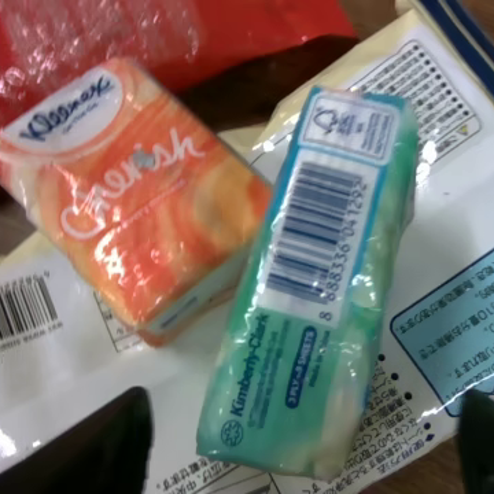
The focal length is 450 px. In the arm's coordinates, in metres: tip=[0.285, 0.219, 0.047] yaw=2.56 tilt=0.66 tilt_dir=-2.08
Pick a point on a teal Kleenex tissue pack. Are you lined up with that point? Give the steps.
Teal Kleenex tissue pack: pixel (286, 398)
Where the gripper would land if lowered vertically: (303, 409)
Gap right in the image ≈ -0.002 m
Gap up in the image ≈ 0.003 m
Image right, in the arm's axes = (cos(yaw), sin(yaw)) = (cos(2.56), sin(2.56)) = (-0.836, 0.549)
Image up, in the arm's axes = (-sin(yaw), cos(yaw)) = (-0.549, -0.836)
Move = gap right × image right + gap up × image up = -0.002 × (-0.836, 0.549) + 0.003 × (-0.549, -0.836) = (0.000, -0.004) m
Target = tip + move = (0.285, 0.219) + (0.000, -0.004) = (0.285, 0.215) m
Distance to move = √(0.000² + (-0.004)²) = 0.004 m
Lined up (within 0.02 m)? 0.004 < 0.02, so yes
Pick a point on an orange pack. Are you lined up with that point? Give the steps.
Orange pack: pixel (142, 196)
Where the gripper would land if lowered vertically: (303, 409)
Gap right in the image ≈ -0.043 m
Gap up in the image ≈ 0.051 m
Image right, in the arm's axes = (cos(yaw), sin(yaw)) = (cos(2.56), sin(2.56)) = (-0.836, 0.549)
Image up, in the arm's axes = (-sin(yaw), cos(yaw)) = (-0.549, -0.836)
Move = gap right × image right + gap up × image up = -0.043 × (-0.836, 0.549) + 0.051 × (-0.549, -0.836) = (0.008, -0.066) m
Target = tip + move = (0.285, 0.219) + (0.008, -0.066) = (0.293, 0.153) m
Distance to move = √(0.008² + (-0.066)²) = 0.066 m
Lined up (within 0.02 m)? 0.066 ≥ 0.02, so no
